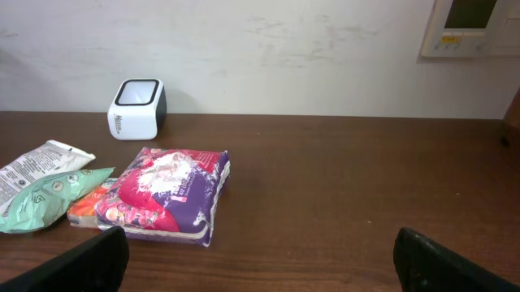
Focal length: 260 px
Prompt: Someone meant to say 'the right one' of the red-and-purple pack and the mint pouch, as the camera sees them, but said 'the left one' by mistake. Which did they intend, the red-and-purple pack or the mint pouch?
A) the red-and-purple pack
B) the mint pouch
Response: A

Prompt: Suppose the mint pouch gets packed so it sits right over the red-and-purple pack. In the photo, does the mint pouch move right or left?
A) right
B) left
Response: A

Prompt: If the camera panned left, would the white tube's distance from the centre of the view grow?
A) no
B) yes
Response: A

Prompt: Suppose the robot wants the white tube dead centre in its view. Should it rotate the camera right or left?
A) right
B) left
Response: B

